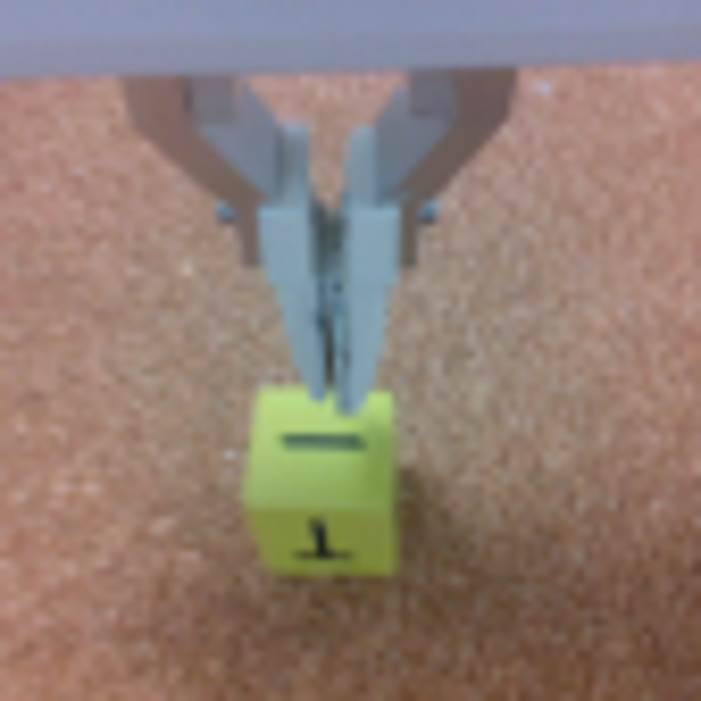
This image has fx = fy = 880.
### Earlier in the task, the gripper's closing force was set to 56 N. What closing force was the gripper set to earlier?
The gripper's closing force was set to 56 N.

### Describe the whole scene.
A grey gripper with two narrow jaws reaches down from the top of the view, with its tips close together. Just below the tips is a yellow-green block with dark markings on two of its faces. The block rests on a brown, speckled surface, and the picture is rather blurry.

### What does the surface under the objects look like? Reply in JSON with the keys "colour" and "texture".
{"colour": "brown", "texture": "speckled, like cork"}

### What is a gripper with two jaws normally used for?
It is normally used to grasp, hold and move objects.

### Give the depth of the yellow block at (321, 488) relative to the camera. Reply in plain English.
It's roughly 8.0 in from the lens.

